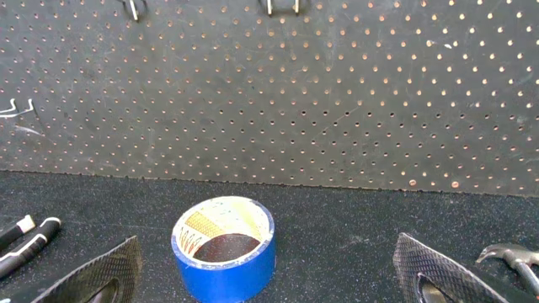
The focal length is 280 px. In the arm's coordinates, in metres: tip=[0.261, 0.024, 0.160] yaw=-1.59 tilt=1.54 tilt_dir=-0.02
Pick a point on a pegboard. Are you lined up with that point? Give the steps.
Pegboard: pixel (294, 100)
Going straight down, the gripper lands: below the picture
Offset right in the picture ~ 0.026 m
Offset up in the picture ~ 0.248 m
Picture right, in the arm's axes = (cos(yaw), sin(yaw)) = (cos(-1.59), sin(-1.59)) = (-0.019, -1.000)
Picture up, in the arm's axes = (-sin(yaw), cos(yaw)) = (1.000, -0.019)
Move = offset right * picture right + offset up * picture up = 0.026 * (-0.019, -1.000) + 0.248 * (1.000, -0.019) = (0.248, -0.031) m
New position = tip + move = (0.261, 0.024) + (0.248, -0.031) = (0.509, -0.007) m
Length of the move = sqrt(0.248**2 + (-0.031)**2) = 0.250 m
Lined up (within 0.02 m)? 0.250 >= 0.02, so no
